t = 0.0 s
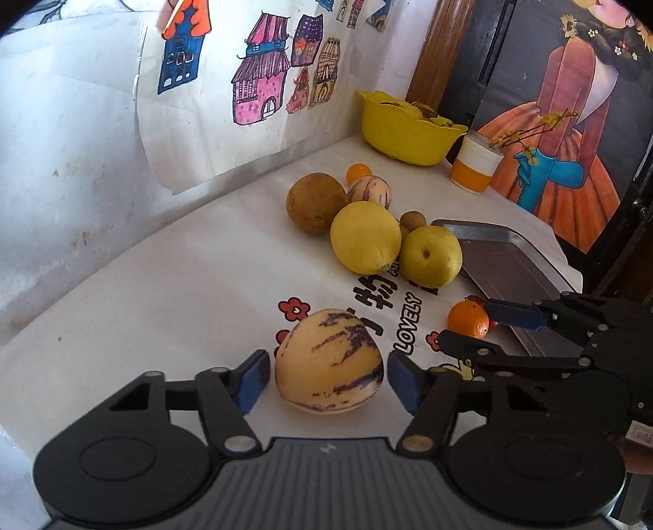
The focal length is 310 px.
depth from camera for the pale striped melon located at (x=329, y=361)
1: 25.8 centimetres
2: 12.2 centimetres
2: 12.2 centimetres
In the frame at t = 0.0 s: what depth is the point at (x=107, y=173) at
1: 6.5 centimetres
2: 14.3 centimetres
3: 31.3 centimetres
2: 14.3 centimetres
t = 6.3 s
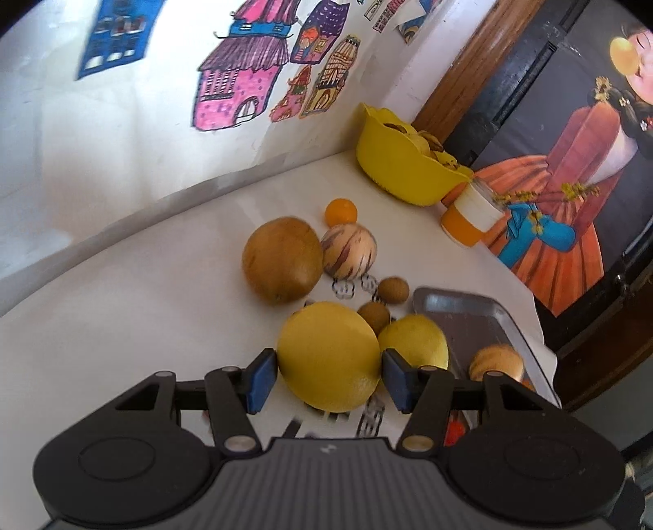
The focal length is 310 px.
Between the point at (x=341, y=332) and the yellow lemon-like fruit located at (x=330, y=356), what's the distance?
1.2 centimetres
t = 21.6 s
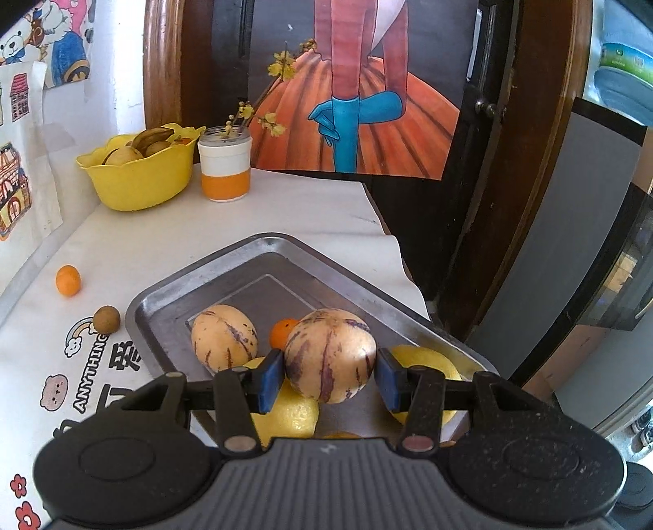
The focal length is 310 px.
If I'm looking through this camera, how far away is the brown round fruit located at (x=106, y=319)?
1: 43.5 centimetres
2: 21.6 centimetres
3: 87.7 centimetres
2: 21.6 centimetres
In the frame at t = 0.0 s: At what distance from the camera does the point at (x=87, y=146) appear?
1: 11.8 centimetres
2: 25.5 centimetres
1: 11.8 centimetres
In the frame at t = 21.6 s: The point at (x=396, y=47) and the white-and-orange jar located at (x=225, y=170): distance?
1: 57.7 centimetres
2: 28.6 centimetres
1: 57.7 centimetres
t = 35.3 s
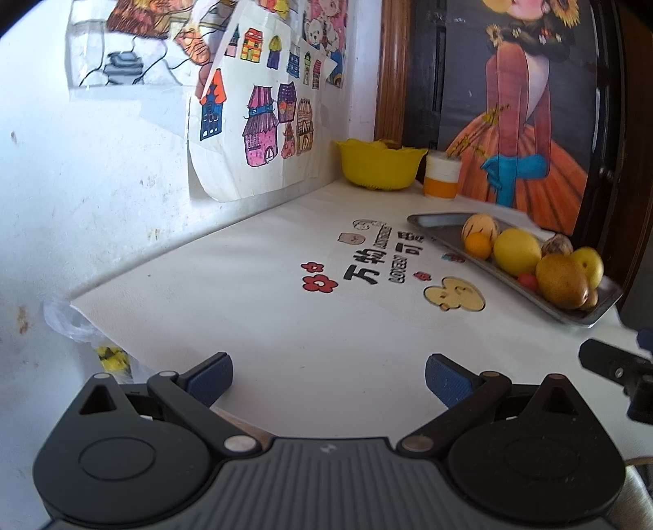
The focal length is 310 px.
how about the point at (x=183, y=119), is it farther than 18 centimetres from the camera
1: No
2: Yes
2: Yes
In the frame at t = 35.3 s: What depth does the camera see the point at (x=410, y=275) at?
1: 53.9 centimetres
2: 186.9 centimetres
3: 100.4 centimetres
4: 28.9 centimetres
4: 28.9 centimetres
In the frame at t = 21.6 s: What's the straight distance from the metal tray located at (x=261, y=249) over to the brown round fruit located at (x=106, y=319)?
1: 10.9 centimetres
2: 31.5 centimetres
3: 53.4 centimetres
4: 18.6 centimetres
4: 18.6 centimetres
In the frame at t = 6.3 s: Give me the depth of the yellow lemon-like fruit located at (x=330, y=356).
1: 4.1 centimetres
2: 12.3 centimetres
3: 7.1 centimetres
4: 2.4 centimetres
2: 12.3 centimetres
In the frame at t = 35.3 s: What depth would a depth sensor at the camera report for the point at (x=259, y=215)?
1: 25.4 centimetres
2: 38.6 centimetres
2: 38.6 centimetres
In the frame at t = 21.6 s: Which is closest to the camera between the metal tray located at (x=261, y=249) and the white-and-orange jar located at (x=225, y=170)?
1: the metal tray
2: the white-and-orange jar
1: the metal tray
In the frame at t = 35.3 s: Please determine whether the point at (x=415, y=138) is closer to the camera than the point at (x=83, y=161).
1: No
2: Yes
1: No
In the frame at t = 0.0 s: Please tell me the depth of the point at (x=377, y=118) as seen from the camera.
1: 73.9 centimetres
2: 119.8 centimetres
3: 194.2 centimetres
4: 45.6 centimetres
4: 45.6 centimetres
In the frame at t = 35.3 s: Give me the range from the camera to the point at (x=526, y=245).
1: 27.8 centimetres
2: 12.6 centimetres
1: 27.8 centimetres
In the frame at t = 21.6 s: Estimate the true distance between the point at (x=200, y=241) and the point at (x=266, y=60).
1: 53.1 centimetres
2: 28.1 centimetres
1: 53.1 centimetres
